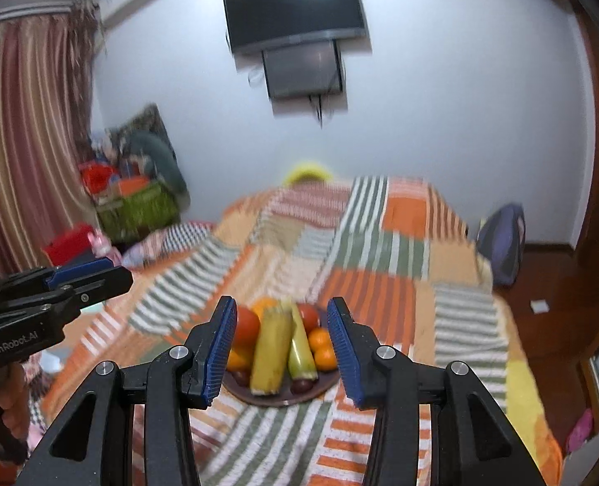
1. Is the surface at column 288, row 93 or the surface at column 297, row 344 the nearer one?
the surface at column 297, row 344
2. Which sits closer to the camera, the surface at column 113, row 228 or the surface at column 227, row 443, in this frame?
the surface at column 227, row 443
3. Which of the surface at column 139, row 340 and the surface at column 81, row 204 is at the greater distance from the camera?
the surface at column 81, row 204
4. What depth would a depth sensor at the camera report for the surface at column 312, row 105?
about 48.6 inches
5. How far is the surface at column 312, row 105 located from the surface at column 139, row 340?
about 51.6 inches
